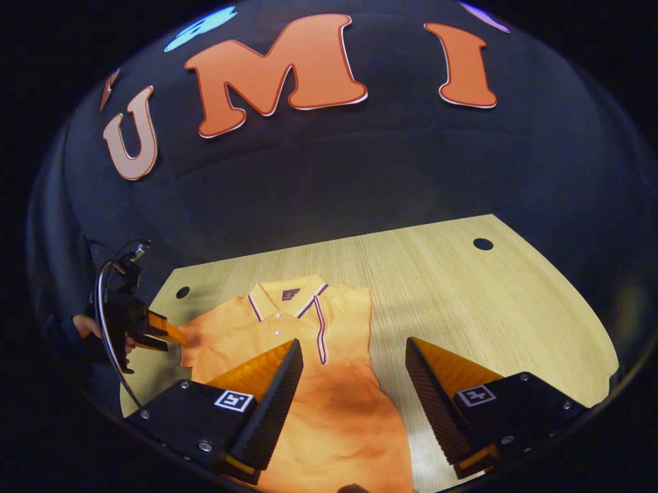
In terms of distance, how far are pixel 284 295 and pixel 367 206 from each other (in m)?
0.290

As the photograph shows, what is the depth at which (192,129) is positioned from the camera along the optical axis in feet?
1.098

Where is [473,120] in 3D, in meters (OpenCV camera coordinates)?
(0.301, -0.314, 0.320)

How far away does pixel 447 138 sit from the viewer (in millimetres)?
362

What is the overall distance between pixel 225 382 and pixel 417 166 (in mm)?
497

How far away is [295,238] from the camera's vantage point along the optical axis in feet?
1.843

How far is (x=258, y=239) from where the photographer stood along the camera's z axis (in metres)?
0.559

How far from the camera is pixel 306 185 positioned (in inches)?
17.89

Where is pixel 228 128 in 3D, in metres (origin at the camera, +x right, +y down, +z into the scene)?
(-0.204, -0.266, 0.346)

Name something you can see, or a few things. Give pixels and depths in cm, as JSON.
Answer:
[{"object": "dark booth wall", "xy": [345, 179], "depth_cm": 44.5}, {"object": "shirt", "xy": [332, 397], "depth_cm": 22.4}]

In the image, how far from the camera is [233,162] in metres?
0.405

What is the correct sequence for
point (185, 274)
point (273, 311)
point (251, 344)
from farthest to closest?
point (185, 274) > point (273, 311) > point (251, 344)

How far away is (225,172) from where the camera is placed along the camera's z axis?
421 millimetres

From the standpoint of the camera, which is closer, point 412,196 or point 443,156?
point 443,156

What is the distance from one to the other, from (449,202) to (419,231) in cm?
11.9

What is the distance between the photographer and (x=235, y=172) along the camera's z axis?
42.3cm

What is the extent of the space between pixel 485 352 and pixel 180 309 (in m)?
0.629

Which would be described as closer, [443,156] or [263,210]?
[443,156]
